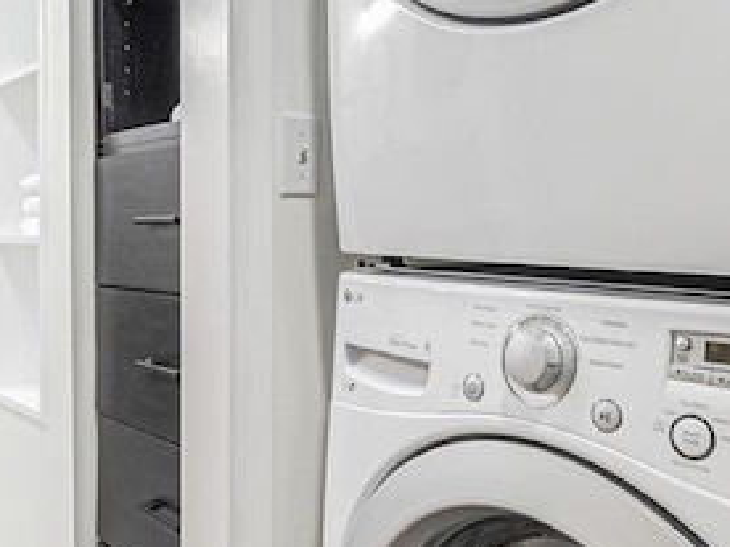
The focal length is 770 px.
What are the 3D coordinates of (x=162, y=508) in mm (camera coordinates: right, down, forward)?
(-385, 447, 1456)

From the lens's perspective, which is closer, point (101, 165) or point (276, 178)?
point (276, 178)

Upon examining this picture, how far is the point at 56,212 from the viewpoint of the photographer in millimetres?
1691

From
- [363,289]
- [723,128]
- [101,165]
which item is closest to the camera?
[723,128]

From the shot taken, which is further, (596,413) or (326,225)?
(326,225)

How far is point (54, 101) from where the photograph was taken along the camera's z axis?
5.49ft

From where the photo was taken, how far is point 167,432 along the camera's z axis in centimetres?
143

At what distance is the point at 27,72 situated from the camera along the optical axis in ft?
5.92

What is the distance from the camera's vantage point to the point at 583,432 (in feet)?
2.04

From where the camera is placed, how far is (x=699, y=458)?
557 millimetres

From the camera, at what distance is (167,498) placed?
1441 millimetres

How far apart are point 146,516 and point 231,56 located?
97 cm

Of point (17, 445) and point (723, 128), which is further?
point (17, 445)

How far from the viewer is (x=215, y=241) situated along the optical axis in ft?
3.03

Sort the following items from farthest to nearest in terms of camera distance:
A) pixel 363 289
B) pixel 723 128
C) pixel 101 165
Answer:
pixel 101 165, pixel 363 289, pixel 723 128

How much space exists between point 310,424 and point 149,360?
614 millimetres

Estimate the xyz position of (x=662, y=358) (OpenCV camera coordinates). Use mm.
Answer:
(226, 64, 589)

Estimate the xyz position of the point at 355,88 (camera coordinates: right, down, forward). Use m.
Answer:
(-0.01, -0.20, 0.82)

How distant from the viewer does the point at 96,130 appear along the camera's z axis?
165 cm

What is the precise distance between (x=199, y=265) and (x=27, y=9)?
1.44 metres

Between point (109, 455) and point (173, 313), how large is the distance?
41 centimetres

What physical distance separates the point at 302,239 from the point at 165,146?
23.3 inches

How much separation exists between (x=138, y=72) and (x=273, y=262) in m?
0.97
